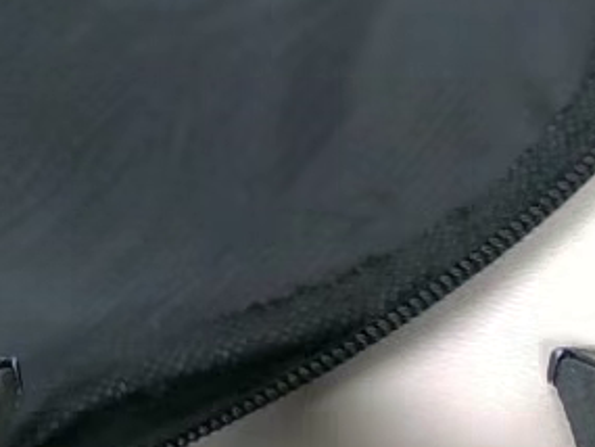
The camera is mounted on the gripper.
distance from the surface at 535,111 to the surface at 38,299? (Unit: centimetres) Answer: about 7.5 cm
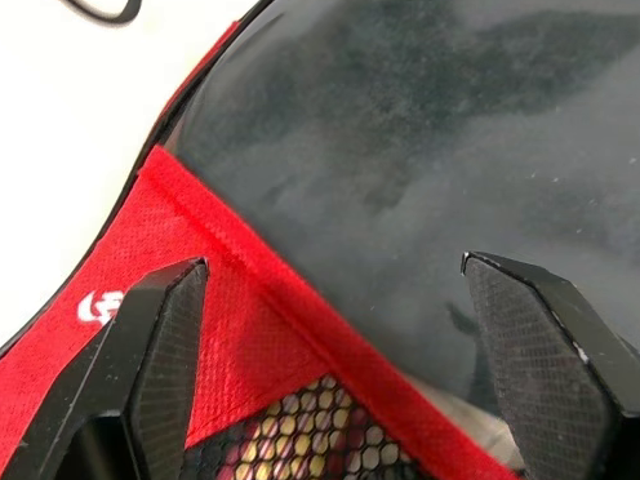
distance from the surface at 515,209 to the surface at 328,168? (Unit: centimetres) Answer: about 4.9 cm
